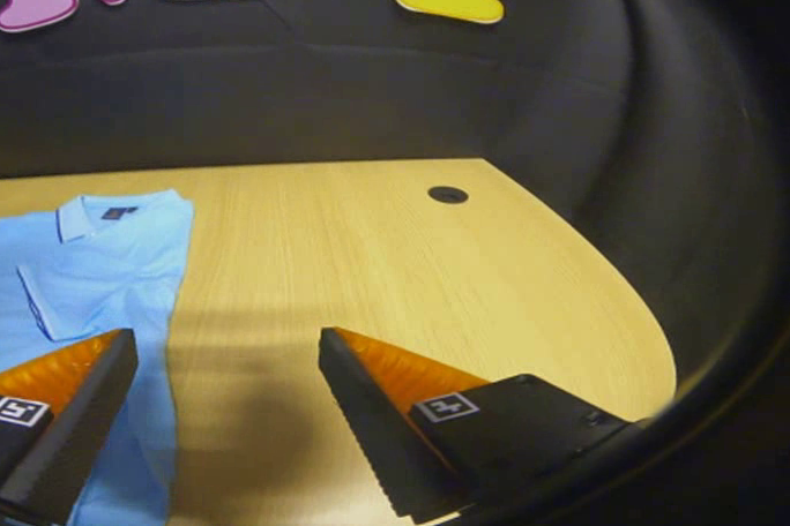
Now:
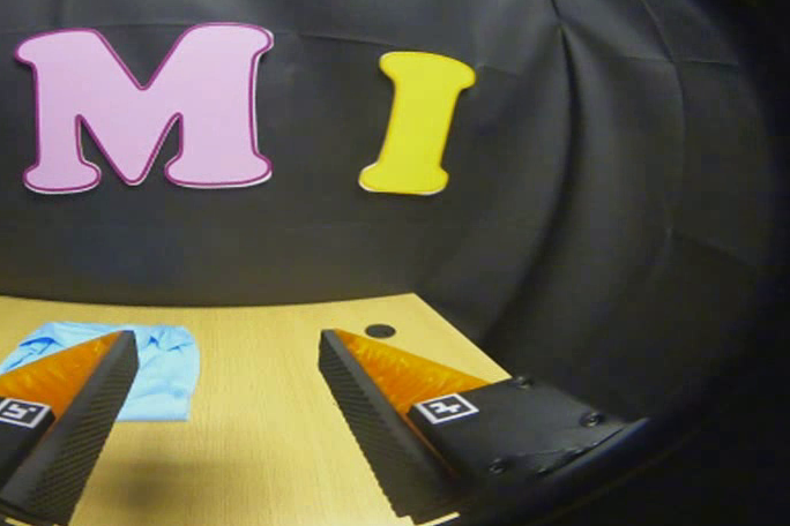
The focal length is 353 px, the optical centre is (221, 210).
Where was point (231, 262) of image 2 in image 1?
[251, 96]
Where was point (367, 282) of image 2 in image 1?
[425, 139]
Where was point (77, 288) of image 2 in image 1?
[75, 152]
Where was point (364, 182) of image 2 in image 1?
[402, 0]
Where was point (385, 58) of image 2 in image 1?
out of view
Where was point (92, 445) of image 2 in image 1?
on the gripper
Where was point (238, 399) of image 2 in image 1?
[260, 269]
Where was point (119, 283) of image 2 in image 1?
[120, 137]
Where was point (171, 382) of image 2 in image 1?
[172, 247]
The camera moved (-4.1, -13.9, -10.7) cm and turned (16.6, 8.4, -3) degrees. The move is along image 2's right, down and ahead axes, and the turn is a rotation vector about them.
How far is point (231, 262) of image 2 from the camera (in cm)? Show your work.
Same point in image 1: (251, 96)
Lens distortion: too large to triangulate
Depth ≈ 59.7 cm
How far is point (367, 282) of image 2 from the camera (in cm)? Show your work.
Same point in image 1: (425, 139)
Lens distortion: too large to triangulate
Depth ≈ 65.0 cm
